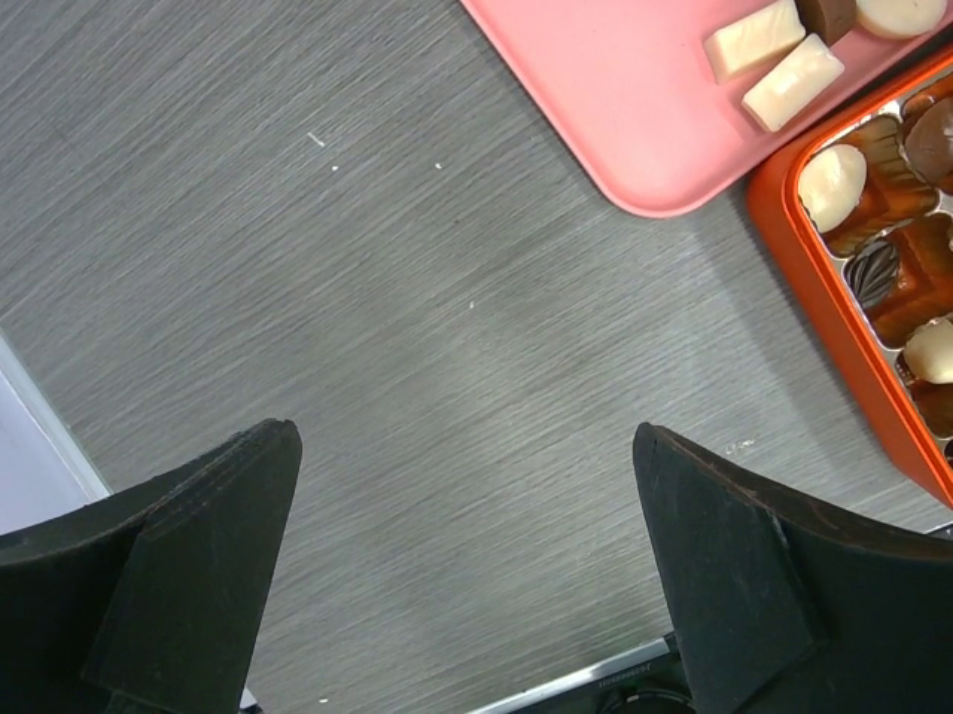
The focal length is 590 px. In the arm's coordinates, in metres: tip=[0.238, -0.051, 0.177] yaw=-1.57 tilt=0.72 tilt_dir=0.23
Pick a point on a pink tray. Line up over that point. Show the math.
Pink tray: at (617, 70)
Going straight down, the gripper lands at: (526, 341)
Offset right in the image ≈ 0.041 m
Offset up in the image ≈ 0.130 m
Image right, in the arm's axes = (cos(yaw), sin(yaw)) = (cos(-1.57), sin(-1.57)) = (0.001, -1.000)
Image up, in the arm's axes = (-sin(yaw), cos(yaw)) = (1.000, 0.001)
Move = offset right × image right + offset up × image up = 0.041 × (0.001, -1.000) + 0.130 × (1.000, 0.001) = (0.130, -0.041) m
Target = tip + move = (0.238, -0.051) + (0.130, -0.041) = (0.368, -0.092) m
Distance to move = √(0.130² + (-0.041)²) = 0.136 m
Lined up already (within 0.02 m)? 0.136 ≥ 0.02, so no
